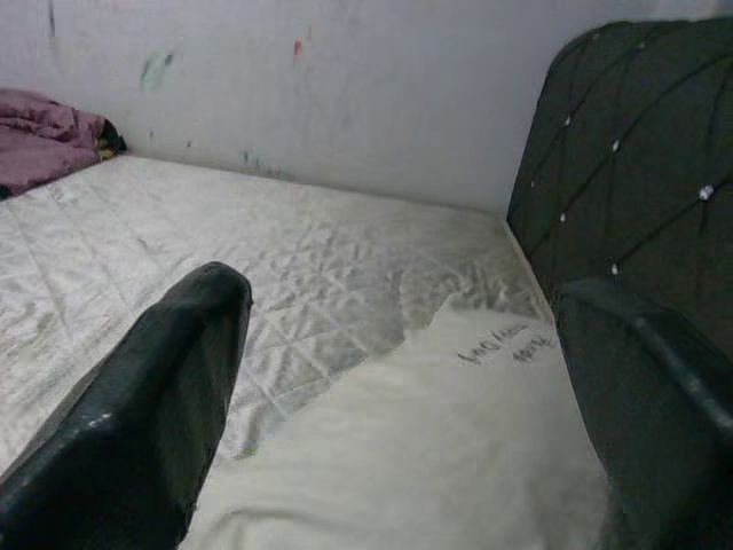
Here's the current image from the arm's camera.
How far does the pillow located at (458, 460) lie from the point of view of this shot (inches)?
around 16.4 in

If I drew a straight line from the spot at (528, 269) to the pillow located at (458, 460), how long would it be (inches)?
around 32.4 in

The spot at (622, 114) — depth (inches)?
around 32.8 in

